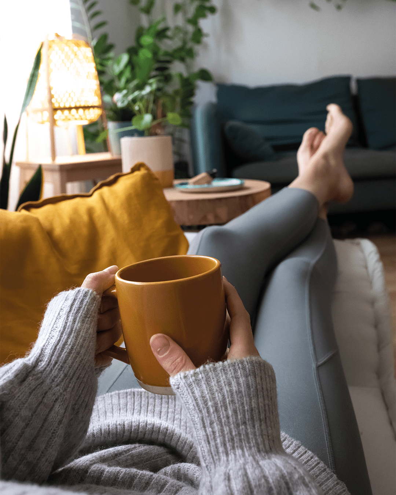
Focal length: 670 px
[request] Compare the depth of the teal backrest cushion near <285, 107> and the teal plate; which is closer to the camera?
[reply] teal plate
[request] How long is the teal plate from one end to the other? [m]
[reply] 0.23
[request] Figure out the length of the teal backrest cushion near <285, 107>. [m]
[reply] 0.74
